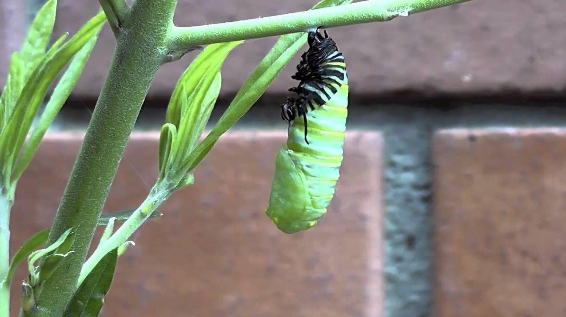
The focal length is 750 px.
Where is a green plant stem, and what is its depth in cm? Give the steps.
Pixel: (127, 227)
Endpoints: (77, 284), (168, 186)
Span in pixels = sqrt((168 - 77)^2 + (284 - 186)^2) = 134 px
Physical span: about 2.4 cm
Depth = focal length * physical span / span in pixels = 750 * 2.4 / 134 = 13.4 cm
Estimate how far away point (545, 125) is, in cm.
20.5
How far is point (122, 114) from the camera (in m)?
0.117
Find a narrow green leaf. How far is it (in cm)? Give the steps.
Pixel: (54, 106)
Endpoints: (12, 180), (95, 35)
Span in pixels = sqrt((95 - 12)^2 + (180 - 35)^2) = 167 px
Physical span: about 3.4 cm
Depth = focal length * physical span / span in pixels = 750 * 3.4 / 167 = 15.3 cm
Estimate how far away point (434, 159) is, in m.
0.208
